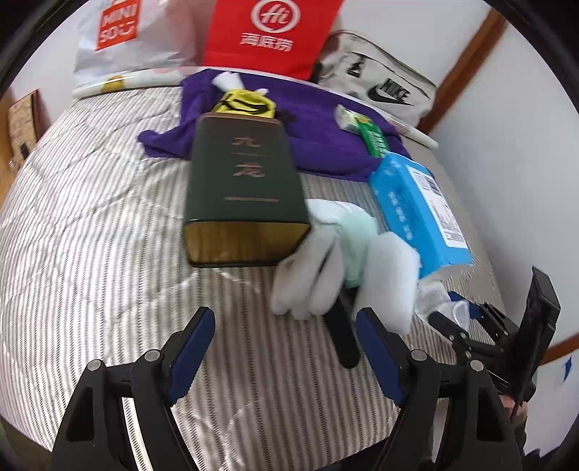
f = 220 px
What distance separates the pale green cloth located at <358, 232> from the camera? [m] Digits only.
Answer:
0.191
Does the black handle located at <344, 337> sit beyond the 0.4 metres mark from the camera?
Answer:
No
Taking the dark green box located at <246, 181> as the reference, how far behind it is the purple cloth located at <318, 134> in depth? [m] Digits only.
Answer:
0.168
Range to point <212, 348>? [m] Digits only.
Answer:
0.140
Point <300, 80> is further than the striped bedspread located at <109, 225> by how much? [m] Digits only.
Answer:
0.180
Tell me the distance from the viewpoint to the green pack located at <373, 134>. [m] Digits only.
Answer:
0.319
